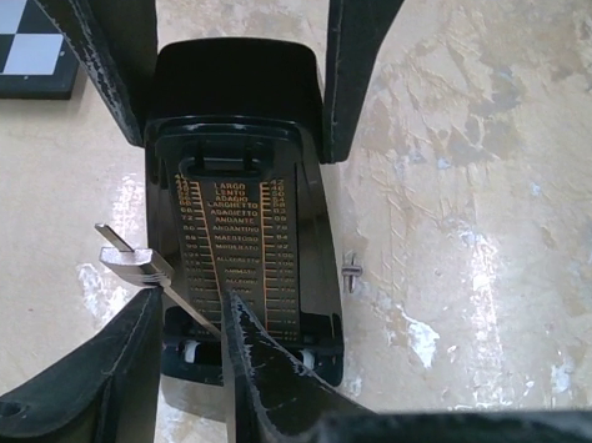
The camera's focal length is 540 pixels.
1. In photo terms, if a rope tied to the silver pendulum rod at pixel (191, 308) is pulled leftwards, does the silver pendulum rod at pixel (191, 308) move away from the centre or toward the centre?
away from the centre
2. When a scanner sweeps this picture from top to bottom, does it reach the silver pendulum rod at pixel (191, 308) later than the small black metronome at pixel (236, 216)?
yes
